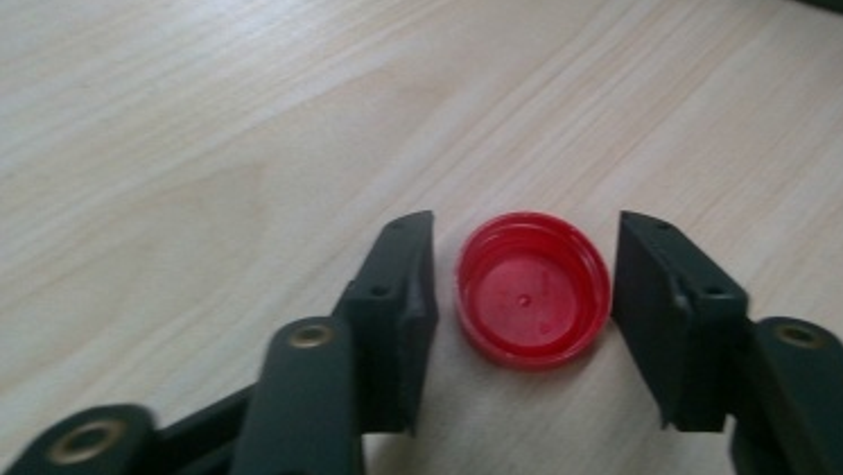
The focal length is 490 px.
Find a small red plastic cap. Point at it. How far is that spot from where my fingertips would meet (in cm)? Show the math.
Where the fingertips would meet: at (521, 254), depth ≈ 11.4 cm
Small red plastic cap: at (529, 270), depth ≈ 11.3 cm
Forward = object depth − fingertip depth = 11.3 − 11.4 = -0.1 cm
Right of the fingertips ≈ 0.2 cm
Down from the fingertips ≈ 0.4 cm
Distance = √(forward² + right² + down²) = √((-0.1)² + 0.2² + 0.4²) = 0.5 cm
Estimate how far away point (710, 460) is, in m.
0.099
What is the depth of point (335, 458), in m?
0.049
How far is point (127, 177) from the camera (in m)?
0.121
